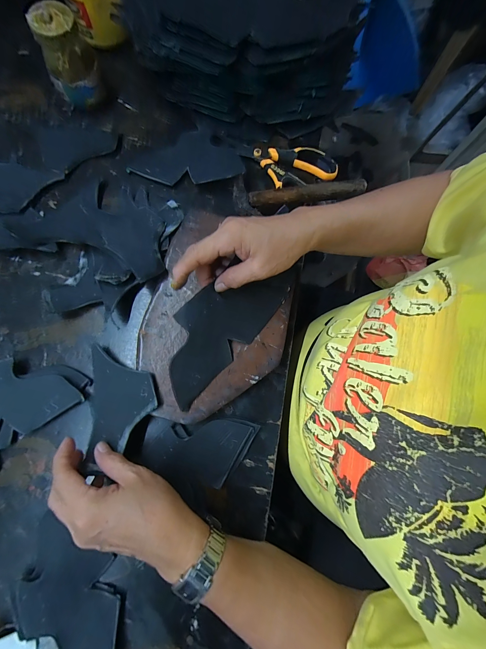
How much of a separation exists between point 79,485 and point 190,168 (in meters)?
0.405

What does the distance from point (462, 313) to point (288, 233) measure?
0.499 ft

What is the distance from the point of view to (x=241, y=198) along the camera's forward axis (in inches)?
13.84

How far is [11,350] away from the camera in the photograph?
309 millimetres

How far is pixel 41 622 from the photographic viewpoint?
236 millimetres

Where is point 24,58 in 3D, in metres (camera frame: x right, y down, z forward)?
(-0.366, -0.441, 0.430)

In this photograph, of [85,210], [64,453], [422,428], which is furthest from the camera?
[85,210]

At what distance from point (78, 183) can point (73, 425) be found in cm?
34.1

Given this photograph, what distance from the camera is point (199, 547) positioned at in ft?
0.684

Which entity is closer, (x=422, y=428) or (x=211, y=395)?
(x=422, y=428)

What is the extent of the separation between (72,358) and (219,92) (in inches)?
16.97

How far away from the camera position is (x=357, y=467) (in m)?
0.199

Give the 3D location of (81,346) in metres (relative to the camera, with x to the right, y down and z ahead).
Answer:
(-0.208, 0.029, 0.320)

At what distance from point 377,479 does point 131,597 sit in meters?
0.288

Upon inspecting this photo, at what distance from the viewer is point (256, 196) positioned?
1.165 feet

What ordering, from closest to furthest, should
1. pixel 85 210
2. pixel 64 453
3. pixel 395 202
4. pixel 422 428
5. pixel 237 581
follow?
1. pixel 422 428
2. pixel 237 581
3. pixel 64 453
4. pixel 395 202
5. pixel 85 210

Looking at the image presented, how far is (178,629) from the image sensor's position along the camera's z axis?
0.830ft

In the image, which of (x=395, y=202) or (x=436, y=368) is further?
(x=395, y=202)

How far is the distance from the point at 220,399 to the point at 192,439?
0.187 feet

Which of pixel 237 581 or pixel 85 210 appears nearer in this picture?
pixel 237 581

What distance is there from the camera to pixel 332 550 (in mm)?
367

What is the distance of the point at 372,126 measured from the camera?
4.447ft

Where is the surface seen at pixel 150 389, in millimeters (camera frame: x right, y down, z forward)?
(-106, 75, 285)
